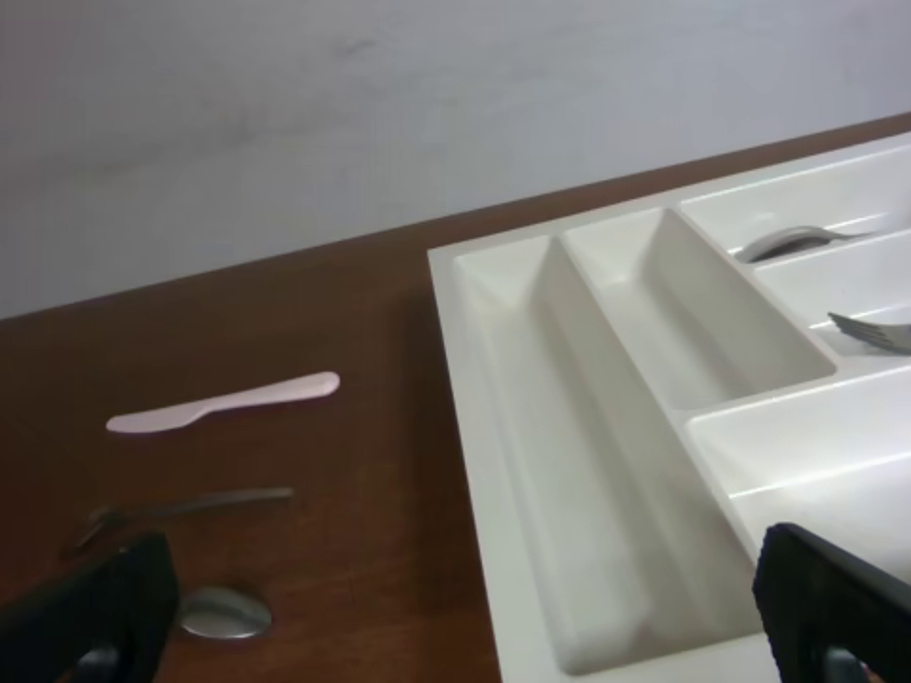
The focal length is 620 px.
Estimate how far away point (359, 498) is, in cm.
33.1
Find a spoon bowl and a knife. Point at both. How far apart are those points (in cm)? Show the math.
Spoon bowl: at (223, 609), depth ≈ 28.2 cm
Knife: at (223, 405), depth ≈ 42.3 cm
Gap in the image plane ≈ 9.8 cm
Depth gap = 42.3 - 28.2 = 14.1 cm
Total distance = √(gap in the image plane² + depth gap²) = √(9.8² + 14.1²) = 17.2 cm
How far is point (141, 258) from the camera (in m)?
0.602
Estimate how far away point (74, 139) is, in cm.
54.0
